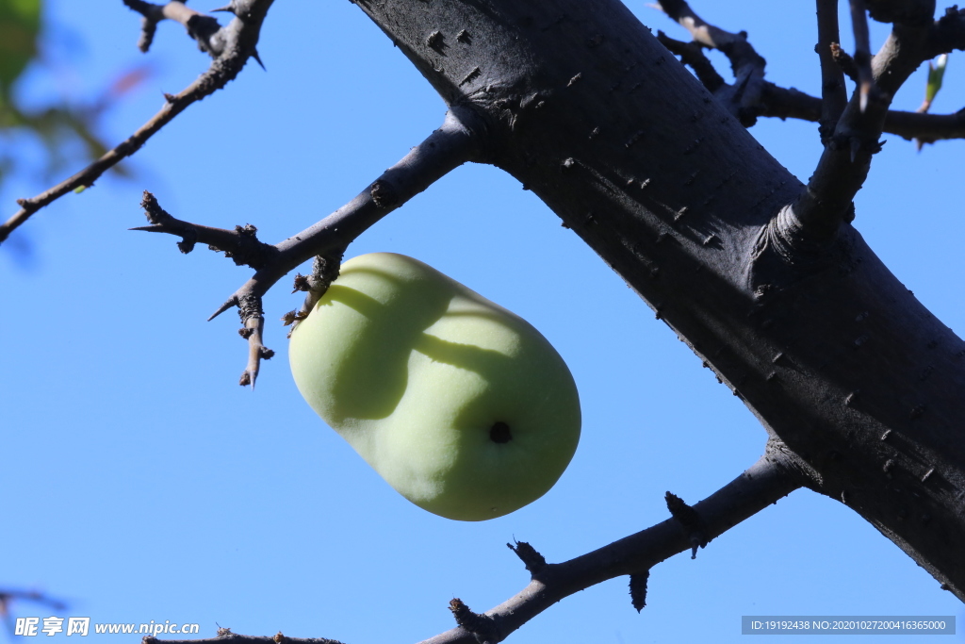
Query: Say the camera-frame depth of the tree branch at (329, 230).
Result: 341 millimetres
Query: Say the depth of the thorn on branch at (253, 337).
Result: 320 millimetres
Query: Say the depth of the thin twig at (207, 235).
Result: 331 millimetres
